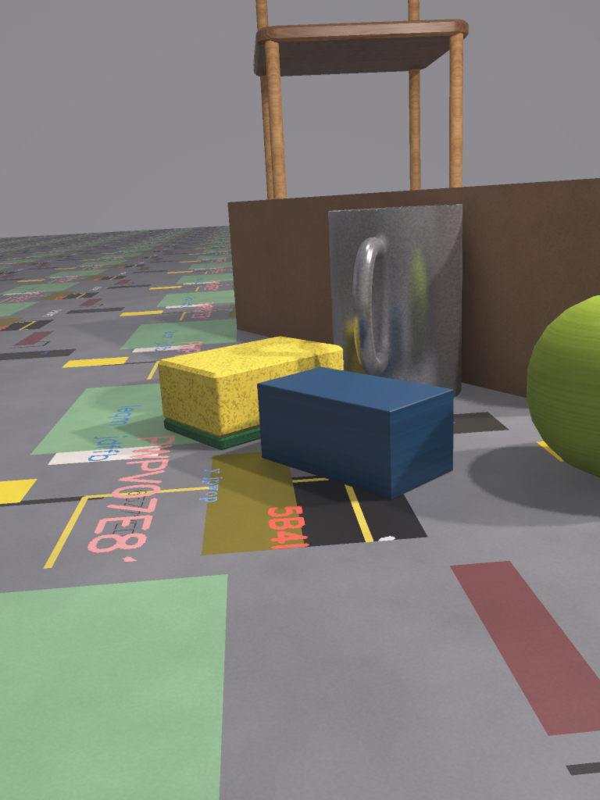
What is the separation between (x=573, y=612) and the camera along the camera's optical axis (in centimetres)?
20.6

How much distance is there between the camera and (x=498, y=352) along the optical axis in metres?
0.44

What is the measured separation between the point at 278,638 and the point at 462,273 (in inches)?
11.99

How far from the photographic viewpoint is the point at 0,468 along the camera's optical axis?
13.82 inches

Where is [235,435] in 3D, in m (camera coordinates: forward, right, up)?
(0.364, -0.032, -0.018)

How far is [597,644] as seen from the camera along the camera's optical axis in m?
0.19

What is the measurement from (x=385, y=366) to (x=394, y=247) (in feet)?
0.21

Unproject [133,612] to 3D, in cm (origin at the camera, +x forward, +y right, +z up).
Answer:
(21.9, -5.0, -6.3)

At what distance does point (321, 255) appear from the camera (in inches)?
22.47

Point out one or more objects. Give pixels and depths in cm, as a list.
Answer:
- sponge [227,386]: 35.5 cm
- block [358,429]: 29.5 cm

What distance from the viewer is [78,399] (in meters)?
0.47

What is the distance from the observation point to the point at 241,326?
0.70 m

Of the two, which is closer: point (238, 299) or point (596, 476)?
point (596, 476)

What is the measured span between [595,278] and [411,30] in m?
1.30

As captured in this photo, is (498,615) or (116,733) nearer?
(116,733)

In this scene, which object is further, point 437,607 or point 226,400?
point 226,400

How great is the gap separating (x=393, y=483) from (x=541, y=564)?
2.80 inches

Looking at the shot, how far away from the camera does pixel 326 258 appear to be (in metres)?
0.57
